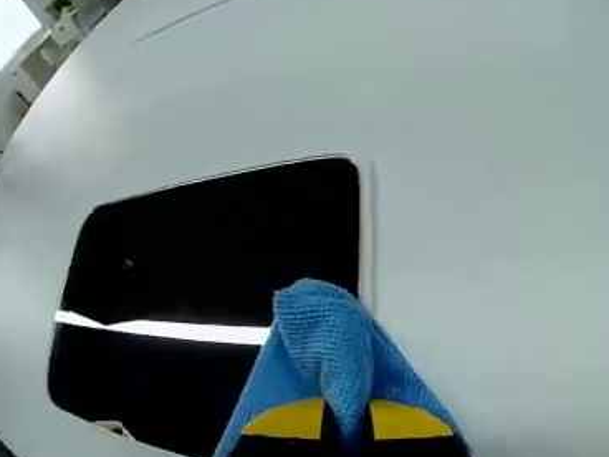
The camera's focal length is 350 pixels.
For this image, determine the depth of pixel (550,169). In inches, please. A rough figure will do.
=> 6 in
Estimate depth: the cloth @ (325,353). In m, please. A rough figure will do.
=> 0.10 m
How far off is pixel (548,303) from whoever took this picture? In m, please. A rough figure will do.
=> 0.12 m
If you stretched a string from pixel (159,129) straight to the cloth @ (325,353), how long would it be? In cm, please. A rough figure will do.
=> 26 cm
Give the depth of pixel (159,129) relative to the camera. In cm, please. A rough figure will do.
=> 28 cm
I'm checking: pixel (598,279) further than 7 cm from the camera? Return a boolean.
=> True
